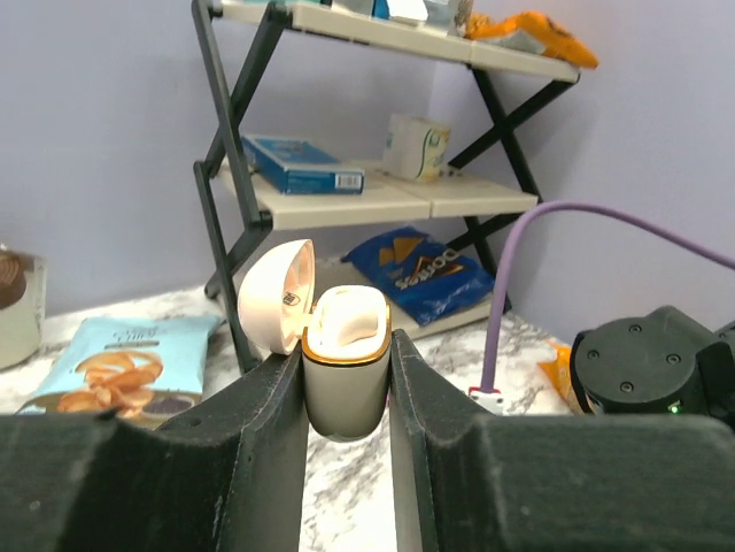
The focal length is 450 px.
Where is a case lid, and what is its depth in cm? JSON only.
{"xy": [277, 290], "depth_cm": 10.8}
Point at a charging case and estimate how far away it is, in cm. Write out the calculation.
Pixel: (342, 330)
Edge pixels: (269, 252), (384, 410)
Size in pixels = sqrt((384 - 269)^2 + (410 - 252)^2) = 195 px
Actual size ≈ 5.1 cm
Distance = focal length * actual size / size in pixels = 450 * 5.1 / 195 = 11.8 cm
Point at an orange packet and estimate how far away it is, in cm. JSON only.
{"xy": [530, 31], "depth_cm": 59.1}
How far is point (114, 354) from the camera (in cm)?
52.7
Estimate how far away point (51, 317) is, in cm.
64.5
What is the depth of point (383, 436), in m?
0.545
